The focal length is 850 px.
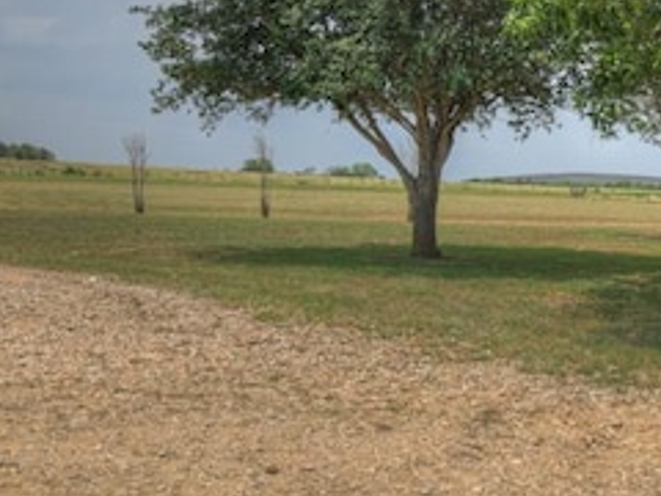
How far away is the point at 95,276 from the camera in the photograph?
77.7ft

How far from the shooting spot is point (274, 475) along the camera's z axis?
7864mm

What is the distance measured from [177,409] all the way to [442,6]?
60.0 feet

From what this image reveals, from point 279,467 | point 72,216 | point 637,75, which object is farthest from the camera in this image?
point 72,216

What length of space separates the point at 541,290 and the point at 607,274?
595 centimetres

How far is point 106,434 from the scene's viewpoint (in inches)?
363

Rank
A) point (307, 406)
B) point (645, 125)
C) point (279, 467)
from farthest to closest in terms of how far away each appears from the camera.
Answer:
point (645, 125) > point (307, 406) > point (279, 467)

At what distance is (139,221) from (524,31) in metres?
45.4

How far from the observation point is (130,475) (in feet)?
26.0

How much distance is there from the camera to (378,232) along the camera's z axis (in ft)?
162

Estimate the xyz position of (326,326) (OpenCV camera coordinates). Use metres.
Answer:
(-0.02, 1.40, 15.90)

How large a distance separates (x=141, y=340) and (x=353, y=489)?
25.2ft

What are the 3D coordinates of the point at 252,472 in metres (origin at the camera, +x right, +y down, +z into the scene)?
(-0.67, 1.99, 7.95)

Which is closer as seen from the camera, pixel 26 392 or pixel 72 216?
pixel 26 392

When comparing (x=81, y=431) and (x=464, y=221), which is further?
(x=464, y=221)

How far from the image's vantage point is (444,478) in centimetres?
773

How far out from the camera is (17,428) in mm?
9464

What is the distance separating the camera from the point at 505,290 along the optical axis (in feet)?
71.7

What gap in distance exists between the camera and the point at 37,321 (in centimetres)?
1608

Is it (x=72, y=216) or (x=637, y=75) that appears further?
(x=72, y=216)

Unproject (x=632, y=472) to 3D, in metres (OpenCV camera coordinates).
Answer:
(2.78, 2.04, 7.83)

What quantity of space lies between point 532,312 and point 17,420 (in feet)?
36.7

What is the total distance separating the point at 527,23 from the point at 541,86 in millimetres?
14135
